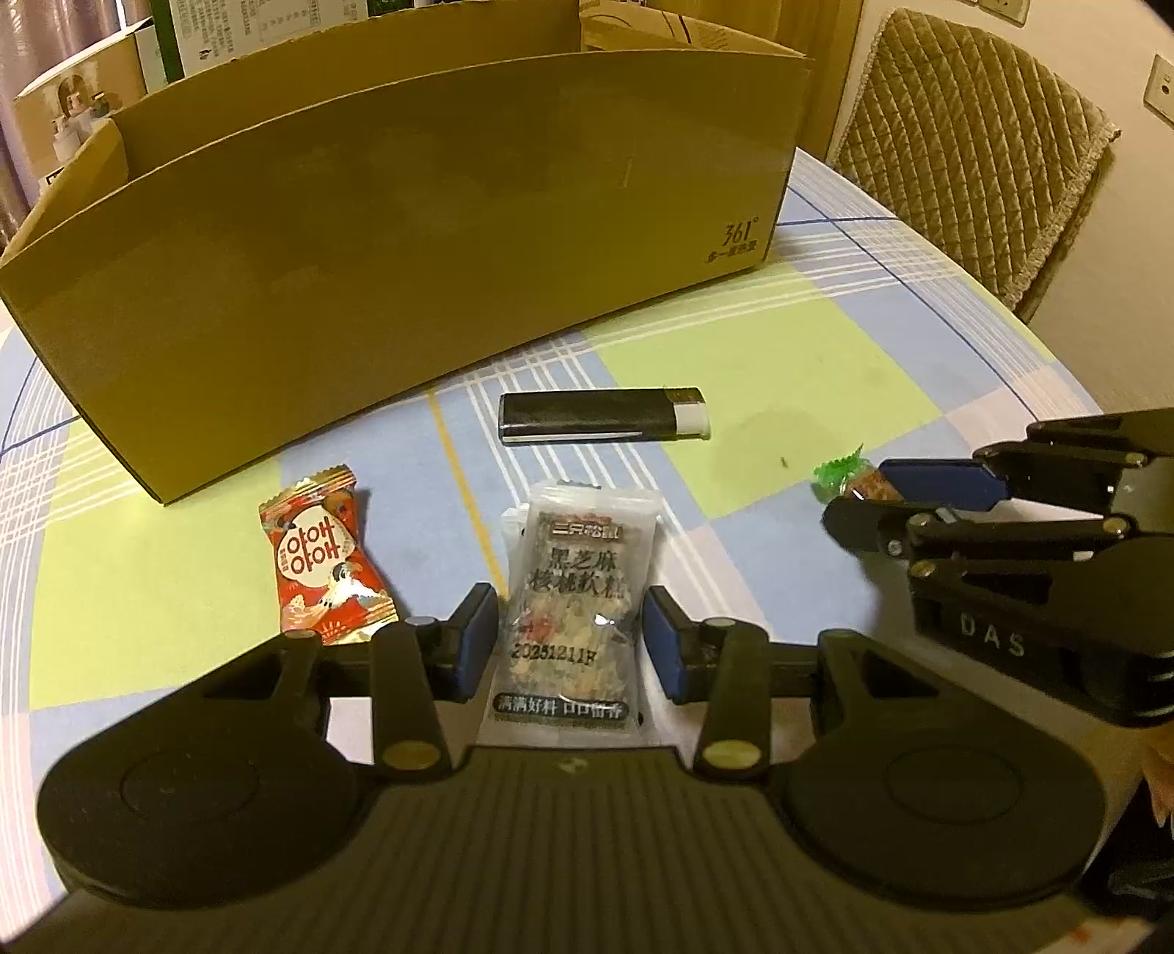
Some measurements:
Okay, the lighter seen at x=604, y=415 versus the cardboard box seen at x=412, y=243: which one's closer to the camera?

That's the cardboard box.

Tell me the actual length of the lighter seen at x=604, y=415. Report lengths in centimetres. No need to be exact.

I'd put the lighter seen at x=604, y=415 at 8cm.

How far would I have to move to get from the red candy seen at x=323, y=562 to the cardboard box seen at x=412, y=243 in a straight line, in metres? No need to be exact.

Roughly 0.11m in a straight line.

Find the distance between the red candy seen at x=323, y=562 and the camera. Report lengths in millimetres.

About 159mm from the camera.

